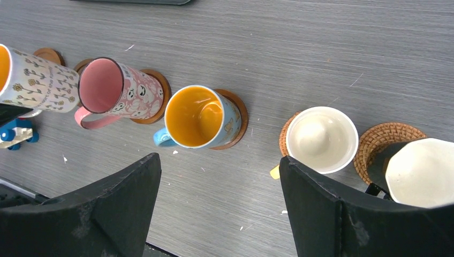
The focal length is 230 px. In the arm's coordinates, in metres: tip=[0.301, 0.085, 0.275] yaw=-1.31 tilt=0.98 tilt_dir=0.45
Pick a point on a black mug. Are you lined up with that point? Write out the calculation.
Black mug: at (423, 171)
Where the gripper would land if it went straight down: (262, 153)
Offset right in the picture ~ 0.192 m
Offset up in the picture ~ -0.018 m
Picture right, in the arm's axes = (cos(yaw), sin(yaw)) = (cos(-1.31), sin(-1.31)) = (0.258, -0.966)
Picture up, in the arm's axes = (-sin(yaw), cos(yaw)) = (0.966, 0.258)
Move = offset right * picture right + offset up * picture up = 0.192 * (0.258, -0.966) + (-0.018) * (0.966, 0.258) = (0.032, -0.190) m
Goal = tip + move = (0.301, 0.085) + (0.032, -0.190) = (0.333, -0.105) m
Distance to move = sqrt(0.032**2 + (-0.190)**2) = 0.193 m
Lined up (within 0.02 m)? 0.193 >= 0.02, so no
